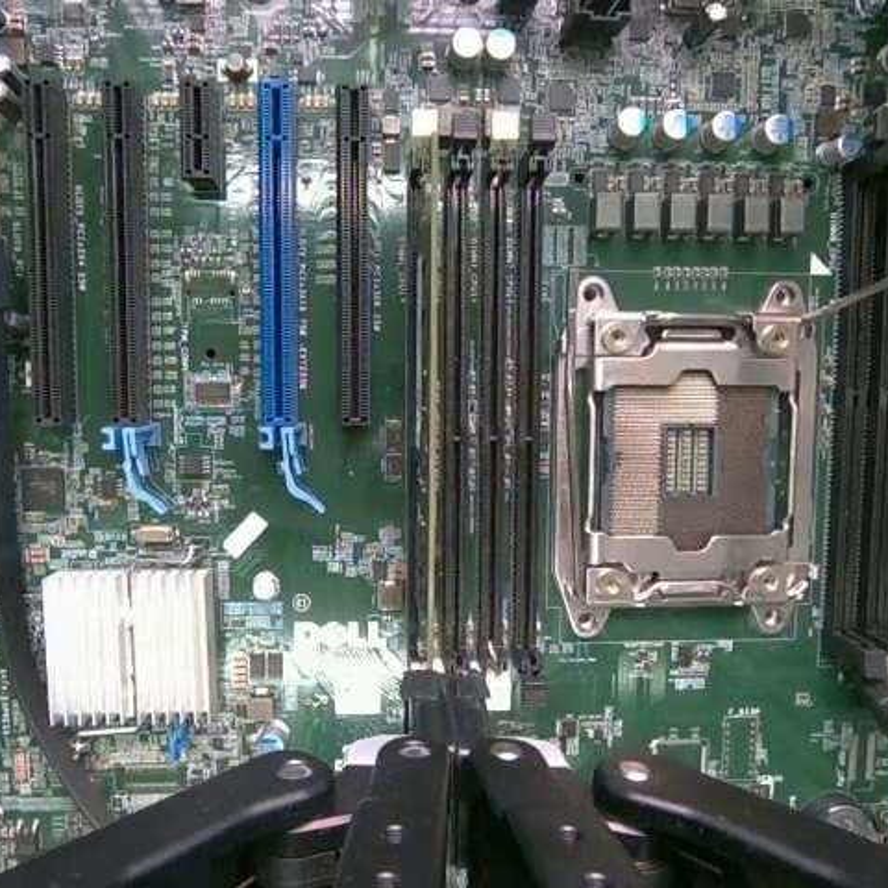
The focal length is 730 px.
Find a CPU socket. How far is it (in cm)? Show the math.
Pixel: (683, 411)
Endpoints: (684, 315), (684, 605)
Size in the image = 605 - 315 = 290 px
Actual size ≈ 8.3 cm
Depth = focal length · actual size / size in the image = 730 · 8.3 / 290 = 20.9 cm
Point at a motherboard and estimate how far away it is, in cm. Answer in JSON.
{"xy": [411, 352], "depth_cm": 20.4}
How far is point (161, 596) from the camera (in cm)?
19.8
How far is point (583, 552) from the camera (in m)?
0.208
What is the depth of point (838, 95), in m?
0.206
